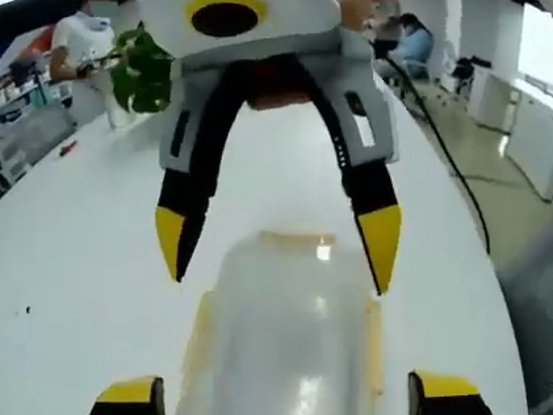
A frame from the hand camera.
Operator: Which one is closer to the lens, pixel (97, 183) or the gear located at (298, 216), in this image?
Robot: I don't see a gear.
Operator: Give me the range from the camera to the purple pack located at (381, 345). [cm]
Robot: This image doesn't seem to have a purple pack in it.
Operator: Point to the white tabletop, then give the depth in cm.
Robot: (55, 288), 27.7 cm
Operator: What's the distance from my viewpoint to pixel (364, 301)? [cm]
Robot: approximately 24.3 cm
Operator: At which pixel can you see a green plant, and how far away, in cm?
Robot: (141, 75), 52.3 cm
